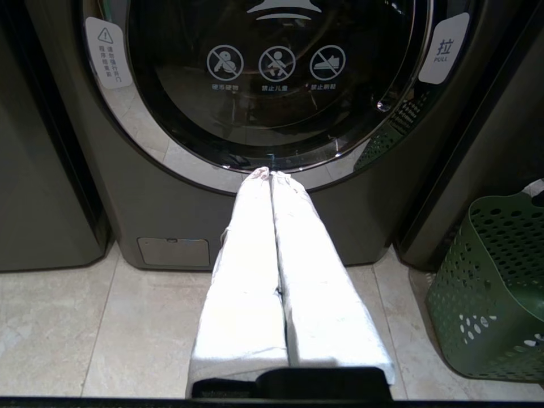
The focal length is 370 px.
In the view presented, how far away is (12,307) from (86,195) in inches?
13.21

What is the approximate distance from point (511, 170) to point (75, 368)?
94.2 centimetres

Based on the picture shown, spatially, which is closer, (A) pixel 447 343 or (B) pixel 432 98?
(B) pixel 432 98

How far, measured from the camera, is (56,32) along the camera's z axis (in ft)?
1.54

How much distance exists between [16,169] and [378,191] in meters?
0.69

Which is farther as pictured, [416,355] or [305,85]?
[416,355]

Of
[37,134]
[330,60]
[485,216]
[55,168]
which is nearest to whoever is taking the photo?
[330,60]

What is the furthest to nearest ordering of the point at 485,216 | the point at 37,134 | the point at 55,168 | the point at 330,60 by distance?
1. the point at 485,216
2. the point at 55,168
3. the point at 37,134
4. the point at 330,60

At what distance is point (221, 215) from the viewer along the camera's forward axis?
753 millimetres

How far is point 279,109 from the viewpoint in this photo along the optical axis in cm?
59.6

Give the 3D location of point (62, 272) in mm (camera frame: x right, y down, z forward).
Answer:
(-526, 171, 883)

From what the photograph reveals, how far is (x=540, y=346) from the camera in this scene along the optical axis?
2.049ft

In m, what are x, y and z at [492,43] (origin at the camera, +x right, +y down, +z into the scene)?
(0.318, -0.233, 0.575)

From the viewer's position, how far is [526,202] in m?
0.75

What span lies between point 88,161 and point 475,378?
0.90 m

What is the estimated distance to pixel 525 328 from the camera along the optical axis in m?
0.60

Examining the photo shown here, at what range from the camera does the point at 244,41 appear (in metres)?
0.51

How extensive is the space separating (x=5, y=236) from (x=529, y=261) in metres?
1.16

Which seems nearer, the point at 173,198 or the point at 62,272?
the point at 173,198

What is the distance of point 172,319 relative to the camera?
33.13 inches

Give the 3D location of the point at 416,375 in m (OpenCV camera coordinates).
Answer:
(0.301, 0.361, 0.811)

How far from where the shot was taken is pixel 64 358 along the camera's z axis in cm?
75.5

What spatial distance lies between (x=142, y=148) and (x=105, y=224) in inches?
14.92
